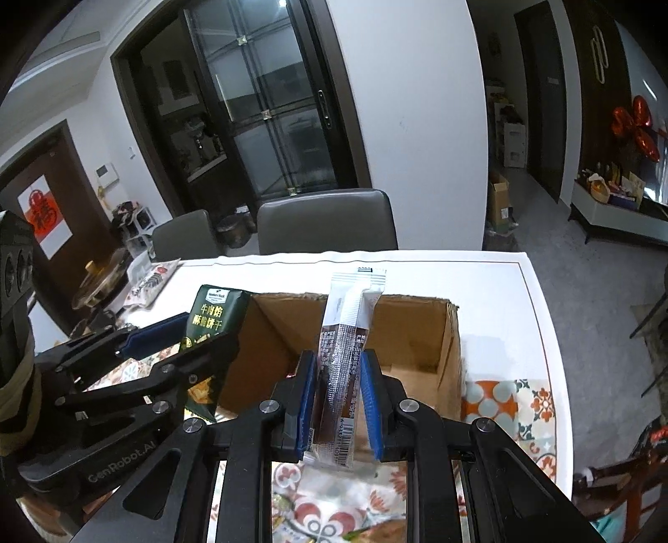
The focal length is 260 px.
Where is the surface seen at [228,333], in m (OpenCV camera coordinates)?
(-0.061, 0.026, 0.134)

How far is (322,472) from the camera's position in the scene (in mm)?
265

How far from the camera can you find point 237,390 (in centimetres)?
26.5

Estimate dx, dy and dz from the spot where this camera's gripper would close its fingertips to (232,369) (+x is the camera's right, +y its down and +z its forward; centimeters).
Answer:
(-12.0, 5.5, 13.2)

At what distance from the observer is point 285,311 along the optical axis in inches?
12.14

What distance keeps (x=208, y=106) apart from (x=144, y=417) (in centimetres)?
171.5

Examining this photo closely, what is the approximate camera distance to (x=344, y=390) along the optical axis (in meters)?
0.112

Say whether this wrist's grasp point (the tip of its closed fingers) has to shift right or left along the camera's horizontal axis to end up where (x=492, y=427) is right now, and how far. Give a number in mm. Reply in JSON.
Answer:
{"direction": "right", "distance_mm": 48}

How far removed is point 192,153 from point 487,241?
9.689 feet

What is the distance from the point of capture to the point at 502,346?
0.328 metres

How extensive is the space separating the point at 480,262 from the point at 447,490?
50.4 cm

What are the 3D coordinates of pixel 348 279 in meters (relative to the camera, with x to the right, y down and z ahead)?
(0.006, -0.004, 0.137)

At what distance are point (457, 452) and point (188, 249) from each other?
0.999 meters

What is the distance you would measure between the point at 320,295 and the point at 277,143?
1334 millimetres

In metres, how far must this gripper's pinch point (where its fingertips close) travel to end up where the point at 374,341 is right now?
0.188

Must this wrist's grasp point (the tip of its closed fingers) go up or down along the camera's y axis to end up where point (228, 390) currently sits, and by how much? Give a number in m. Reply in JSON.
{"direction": "down", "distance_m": 0.077}

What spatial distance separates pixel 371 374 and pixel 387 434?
31 millimetres

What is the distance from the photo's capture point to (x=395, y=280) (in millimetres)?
486

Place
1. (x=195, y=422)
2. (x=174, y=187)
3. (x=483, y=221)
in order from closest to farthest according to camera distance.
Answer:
(x=195, y=422)
(x=483, y=221)
(x=174, y=187)

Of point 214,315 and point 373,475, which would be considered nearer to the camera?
point 214,315

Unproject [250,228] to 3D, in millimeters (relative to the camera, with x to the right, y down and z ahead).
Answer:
(-848, -576, 2348)

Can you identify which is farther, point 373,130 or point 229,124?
point 229,124

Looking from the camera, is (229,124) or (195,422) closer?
(195,422)

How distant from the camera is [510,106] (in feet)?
6.672

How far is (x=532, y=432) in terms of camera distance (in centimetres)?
22.1

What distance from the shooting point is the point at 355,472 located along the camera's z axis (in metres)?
0.258

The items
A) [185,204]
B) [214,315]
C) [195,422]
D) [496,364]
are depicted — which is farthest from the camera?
[185,204]
